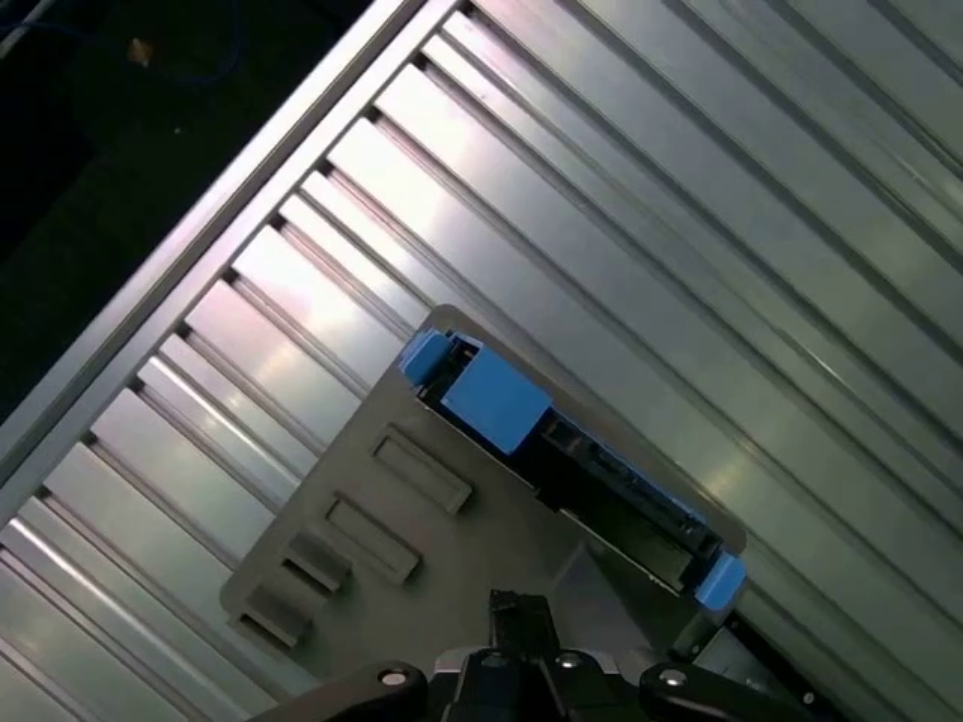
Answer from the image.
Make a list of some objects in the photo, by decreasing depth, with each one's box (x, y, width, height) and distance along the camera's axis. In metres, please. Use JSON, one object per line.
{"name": "gray plastic tray", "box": [221, 307, 524, 368], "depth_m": 0.314}
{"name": "blue and black device", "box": [399, 329, 347, 282], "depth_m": 0.172}

